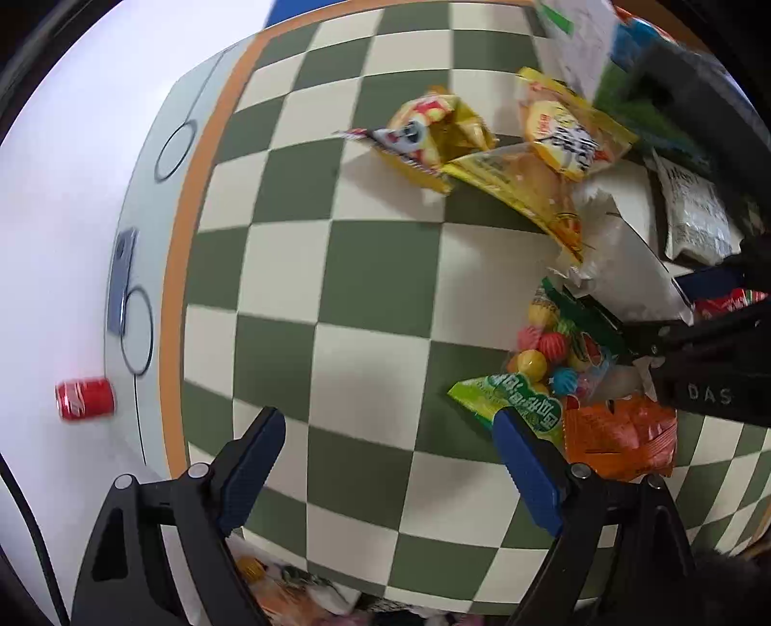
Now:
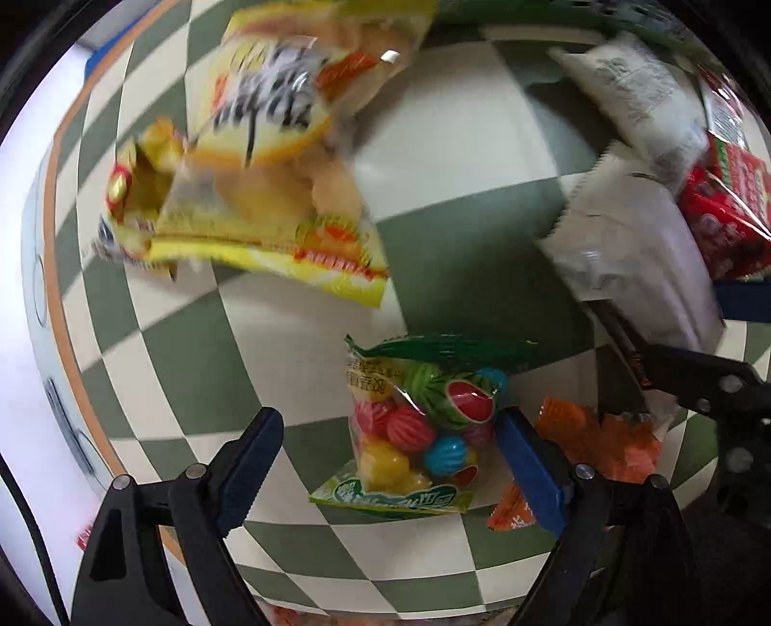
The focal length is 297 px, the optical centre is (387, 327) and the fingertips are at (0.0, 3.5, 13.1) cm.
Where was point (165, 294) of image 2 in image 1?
[384, 204]
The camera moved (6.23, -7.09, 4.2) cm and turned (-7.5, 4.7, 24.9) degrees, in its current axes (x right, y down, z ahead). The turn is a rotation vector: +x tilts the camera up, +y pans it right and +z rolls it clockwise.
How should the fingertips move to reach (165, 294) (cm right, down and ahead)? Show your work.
Same point in image 1: (384, 204)
Lens distortion: too large to triangulate
Estimated depth ≈ 12.1 cm
Right of the camera ≈ -11.5 cm
Down from the camera ≈ -1.7 cm
Offset = (right, down, depth) − fingertips = (-11.5, -1.7, 12.1) − (0.0, 3.5, 13.1) = (-11.5, -5.2, -1.0) cm
If I closed now, would that point be between the fingertips? no
